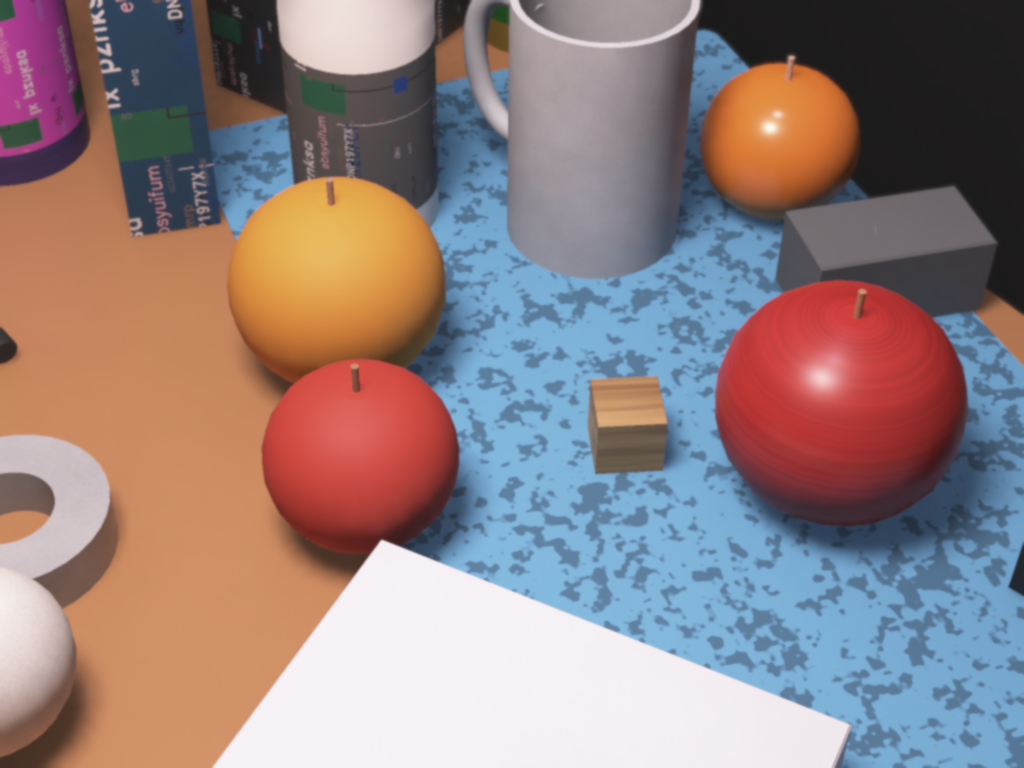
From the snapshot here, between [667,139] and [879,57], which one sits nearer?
[667,139]

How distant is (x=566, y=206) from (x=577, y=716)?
230mm

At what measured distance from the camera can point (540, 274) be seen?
0.658 m

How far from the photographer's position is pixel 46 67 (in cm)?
67.5

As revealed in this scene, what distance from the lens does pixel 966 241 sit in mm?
620

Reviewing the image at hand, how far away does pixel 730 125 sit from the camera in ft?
2.142

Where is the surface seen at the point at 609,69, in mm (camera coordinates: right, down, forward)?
(35, -112, 590)

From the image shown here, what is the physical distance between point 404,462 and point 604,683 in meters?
0.093

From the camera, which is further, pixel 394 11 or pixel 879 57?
pixel 879 57

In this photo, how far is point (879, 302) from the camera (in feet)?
1.745

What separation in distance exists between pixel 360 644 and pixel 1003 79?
0.727m

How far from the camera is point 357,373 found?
20.29 inches

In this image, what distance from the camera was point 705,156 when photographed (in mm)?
669

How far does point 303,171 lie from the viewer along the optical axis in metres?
0.652

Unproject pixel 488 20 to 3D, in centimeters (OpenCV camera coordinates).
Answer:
(-0.9, -14.6, 66.3)

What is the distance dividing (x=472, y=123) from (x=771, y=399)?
0.869ft
